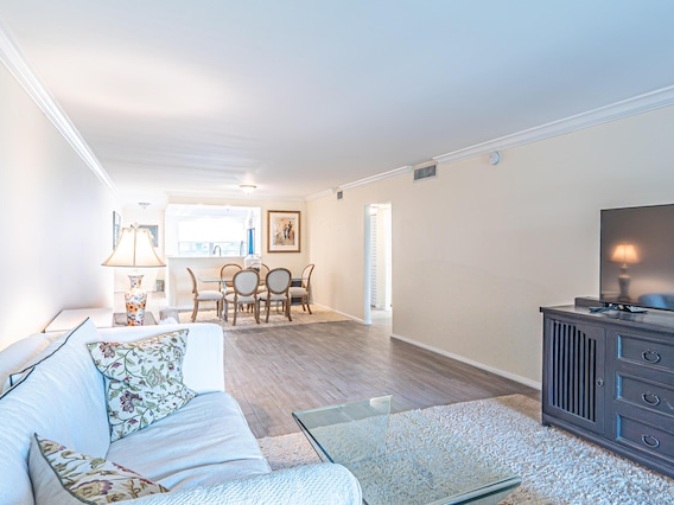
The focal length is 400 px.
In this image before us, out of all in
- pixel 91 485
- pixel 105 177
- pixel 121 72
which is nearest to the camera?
pixel 91 485

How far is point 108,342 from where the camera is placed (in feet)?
6.73

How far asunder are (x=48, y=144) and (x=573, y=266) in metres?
4.16

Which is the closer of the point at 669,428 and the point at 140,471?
the point at 140,471

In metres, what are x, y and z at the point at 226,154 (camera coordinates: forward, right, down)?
(4.63, -1.27, -1.12)

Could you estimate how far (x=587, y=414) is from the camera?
2.62 metres

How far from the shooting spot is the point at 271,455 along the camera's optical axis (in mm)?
2455

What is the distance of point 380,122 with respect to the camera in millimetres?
3432

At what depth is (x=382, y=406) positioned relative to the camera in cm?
273

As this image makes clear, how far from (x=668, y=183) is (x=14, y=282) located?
13.5 feet

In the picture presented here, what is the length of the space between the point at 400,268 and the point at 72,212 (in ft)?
12.7

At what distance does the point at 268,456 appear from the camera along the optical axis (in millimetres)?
2434

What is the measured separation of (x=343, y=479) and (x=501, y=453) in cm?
216

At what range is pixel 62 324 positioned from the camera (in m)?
2.71

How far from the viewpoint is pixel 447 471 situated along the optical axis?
6.24 feet

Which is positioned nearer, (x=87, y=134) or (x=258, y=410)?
(x=258, y=410)

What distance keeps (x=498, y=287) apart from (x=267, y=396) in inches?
97.0

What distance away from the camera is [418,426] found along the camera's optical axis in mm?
2422

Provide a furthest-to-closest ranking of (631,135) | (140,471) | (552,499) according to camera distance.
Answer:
(631,135), (552,499), (140,471)

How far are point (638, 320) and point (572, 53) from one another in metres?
1.59

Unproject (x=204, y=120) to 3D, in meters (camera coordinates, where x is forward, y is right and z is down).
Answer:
(3.36, -1.10, -1.10)

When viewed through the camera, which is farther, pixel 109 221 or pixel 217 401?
pixel 109 221

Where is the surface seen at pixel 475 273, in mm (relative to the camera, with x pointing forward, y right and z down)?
(4351, 1486, 223)
